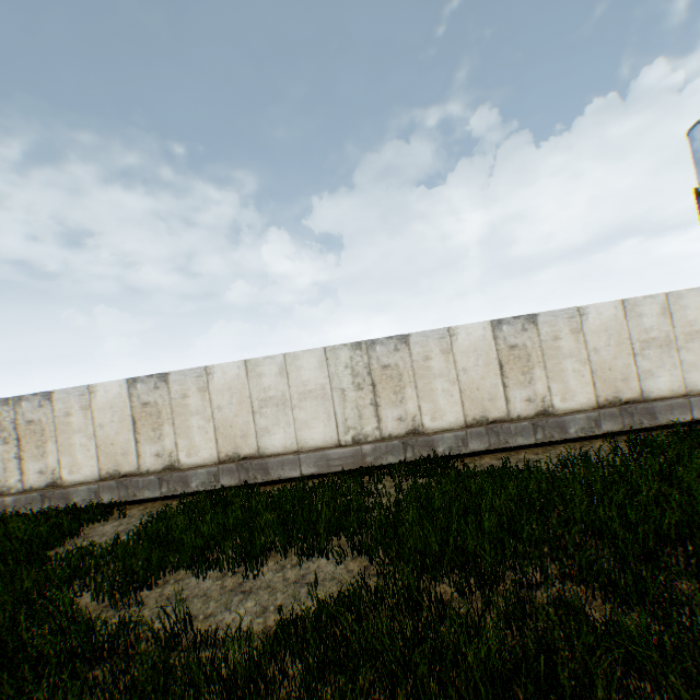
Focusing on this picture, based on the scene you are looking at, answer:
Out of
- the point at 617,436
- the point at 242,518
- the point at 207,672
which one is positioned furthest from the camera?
the point at 617,436

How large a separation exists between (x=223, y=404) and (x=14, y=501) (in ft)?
23.3

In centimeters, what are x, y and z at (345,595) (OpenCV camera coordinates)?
(-6, 311, 443)

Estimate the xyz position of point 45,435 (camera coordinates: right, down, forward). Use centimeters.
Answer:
(-934, 263, 1073)

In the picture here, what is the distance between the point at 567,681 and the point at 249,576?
4.47 meters

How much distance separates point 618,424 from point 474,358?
434 centimetres

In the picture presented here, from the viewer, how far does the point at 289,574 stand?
217 inches

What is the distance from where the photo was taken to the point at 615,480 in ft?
20.7

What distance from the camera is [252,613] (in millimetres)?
4734

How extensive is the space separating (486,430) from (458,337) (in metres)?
2.76

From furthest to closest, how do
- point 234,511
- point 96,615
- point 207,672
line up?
1. point 234,511
2. point 96,615
3. point 207,672

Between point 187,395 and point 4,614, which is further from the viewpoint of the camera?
point 187,395

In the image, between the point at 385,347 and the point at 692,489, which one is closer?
the point at 692,489

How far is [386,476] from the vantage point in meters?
9.53

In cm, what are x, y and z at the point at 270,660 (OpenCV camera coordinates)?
(-82, 319, 360)

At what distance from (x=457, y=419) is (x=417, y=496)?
10.7ft

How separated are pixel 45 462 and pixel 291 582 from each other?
10005mm

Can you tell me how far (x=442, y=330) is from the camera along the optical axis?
10195 mm

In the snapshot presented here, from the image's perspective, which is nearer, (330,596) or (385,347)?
(330,596)

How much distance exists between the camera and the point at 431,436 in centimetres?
1005

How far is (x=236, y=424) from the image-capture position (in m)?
10.4

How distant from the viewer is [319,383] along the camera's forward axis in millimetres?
10328

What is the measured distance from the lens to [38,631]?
4621 mm
